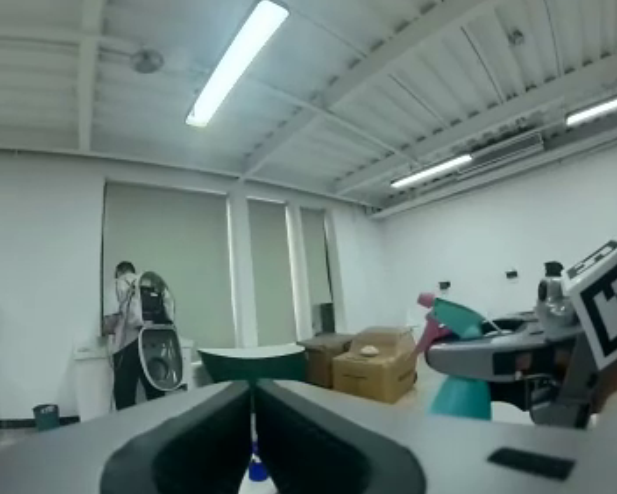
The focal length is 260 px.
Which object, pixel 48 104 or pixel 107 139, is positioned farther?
pixel 107 139

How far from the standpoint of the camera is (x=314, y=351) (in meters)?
2.91

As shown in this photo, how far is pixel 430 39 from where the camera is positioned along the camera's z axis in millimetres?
1533

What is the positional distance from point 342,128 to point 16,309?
3745mm

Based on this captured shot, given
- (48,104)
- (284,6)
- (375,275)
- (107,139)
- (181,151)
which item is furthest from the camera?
(375,275)

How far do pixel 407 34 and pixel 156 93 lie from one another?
6.585ft

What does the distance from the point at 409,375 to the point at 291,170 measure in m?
2.93

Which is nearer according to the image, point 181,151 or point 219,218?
point 181,151

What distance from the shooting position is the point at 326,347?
284.5 cm

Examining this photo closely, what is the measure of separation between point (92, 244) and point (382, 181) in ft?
13.77

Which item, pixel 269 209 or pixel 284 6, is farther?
pixel 269 209

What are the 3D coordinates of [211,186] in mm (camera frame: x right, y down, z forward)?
(-1211, -777, 3125)

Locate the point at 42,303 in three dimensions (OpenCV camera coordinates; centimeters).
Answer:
(-232.5, 54.7, 158.5)

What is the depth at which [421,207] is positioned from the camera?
15.582ft

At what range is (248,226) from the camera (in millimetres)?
3319

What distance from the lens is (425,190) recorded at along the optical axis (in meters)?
4.64

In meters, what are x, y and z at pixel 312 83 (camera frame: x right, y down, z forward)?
(0.088, -1.401, 2.078)

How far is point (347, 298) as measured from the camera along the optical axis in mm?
4338

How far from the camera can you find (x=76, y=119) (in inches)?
66.42

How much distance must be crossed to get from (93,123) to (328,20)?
7.317ft

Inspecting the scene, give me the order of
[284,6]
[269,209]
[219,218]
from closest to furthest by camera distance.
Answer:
[284,6], [219,218], [269,209]

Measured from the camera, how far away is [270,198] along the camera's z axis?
3697mm

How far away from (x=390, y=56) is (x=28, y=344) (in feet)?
12.50
